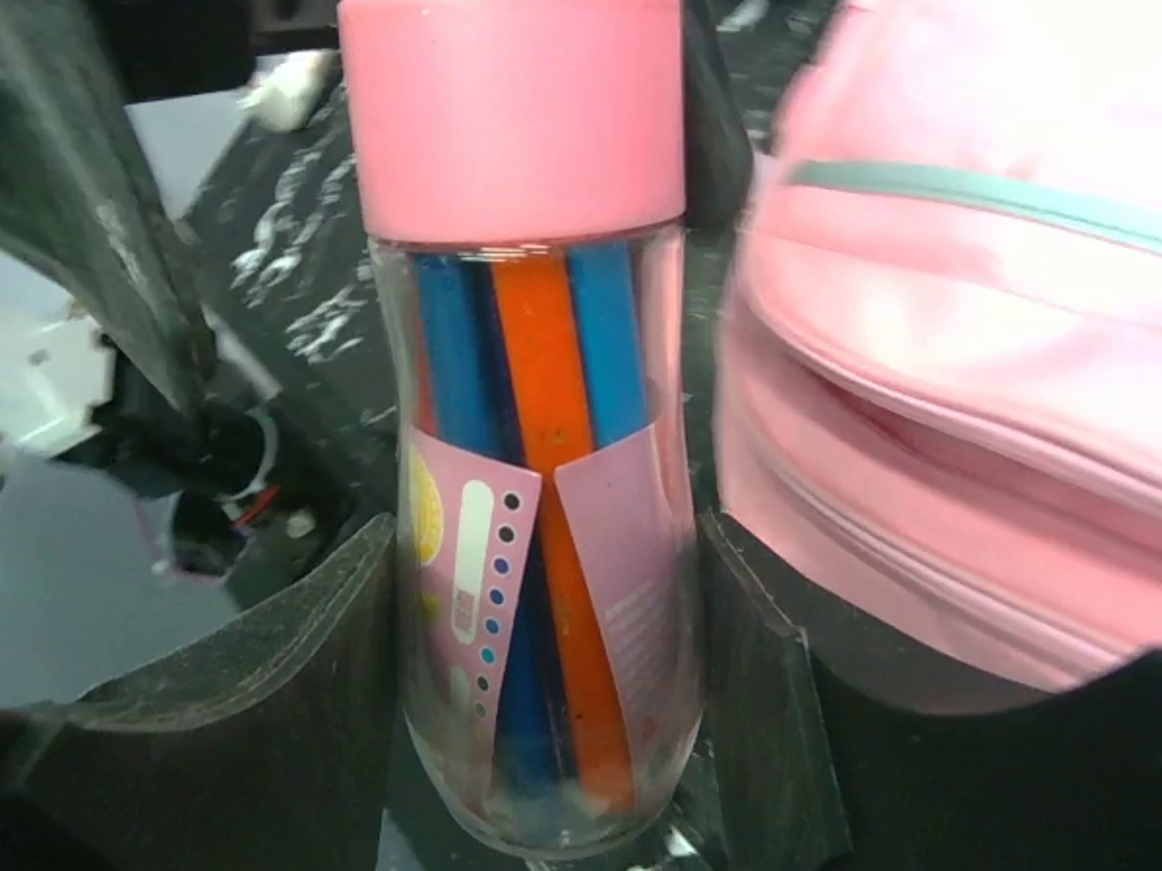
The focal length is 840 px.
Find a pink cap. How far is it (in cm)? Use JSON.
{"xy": [516, 43], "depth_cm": 9.0}
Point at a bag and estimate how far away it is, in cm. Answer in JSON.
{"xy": [1056, 326], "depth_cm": 19.7}
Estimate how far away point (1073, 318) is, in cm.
19.5
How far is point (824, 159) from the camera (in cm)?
25.9
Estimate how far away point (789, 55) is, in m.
0.479
